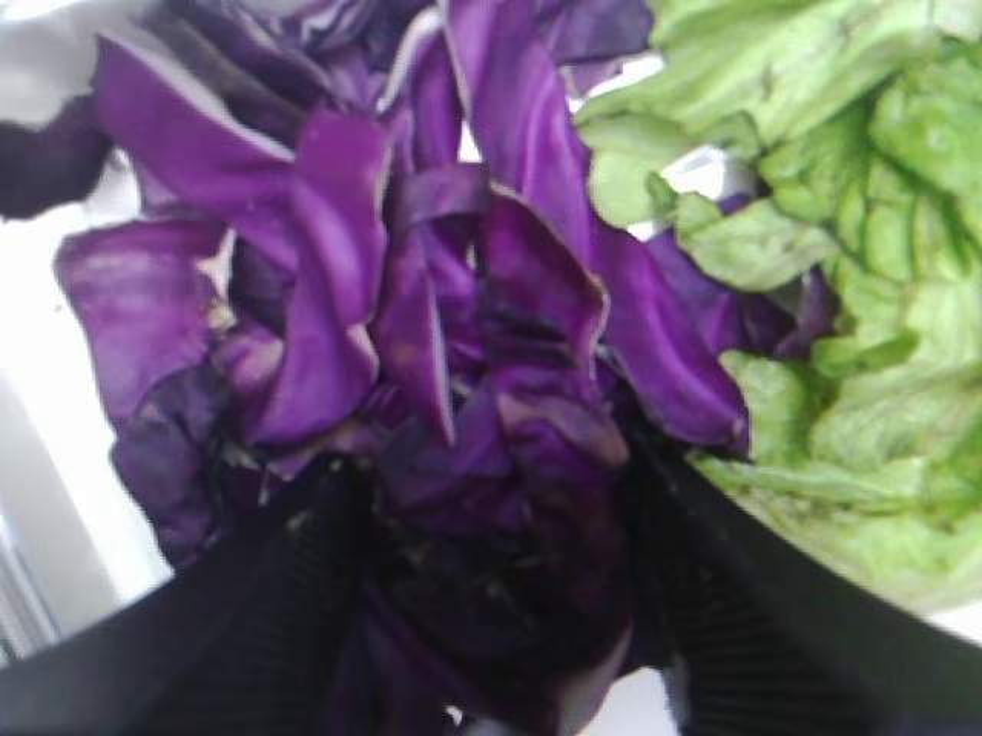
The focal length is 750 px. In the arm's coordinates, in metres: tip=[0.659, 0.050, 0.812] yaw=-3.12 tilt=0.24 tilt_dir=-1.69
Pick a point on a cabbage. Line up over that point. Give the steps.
Cabbage: at (444, 382)
Going straight down, the gripper lands at: (499, 506)
Offset right in the image ≈ -0.009 m
Offset up in the image ≈ 0.022 m
Image right, in the arm's axes = (cos(yaw), sin(yaw)) = (cos(-3.12), sin(-3.12)) = (-1.000, -0.022)
Image up, in the arm's axes = (-sin(yaw), cos(yaw)) = (0.022, -1.000)
Move = offset right · image right + offset up · image up = -0.009 · (-1.000, -0.022) + 0.022 · (0.022, -1.000) = (0.009, -0.022) m
New position = tip + move = (0.659, 0.050) + (0.009, -0.022) = (0.668, 0.028) m
Distance to move = √(0.009² + (-0.022)²) = 0.024 m
Already lined up (within 0.02 m)? 0.024 ≥ 0.02, so no
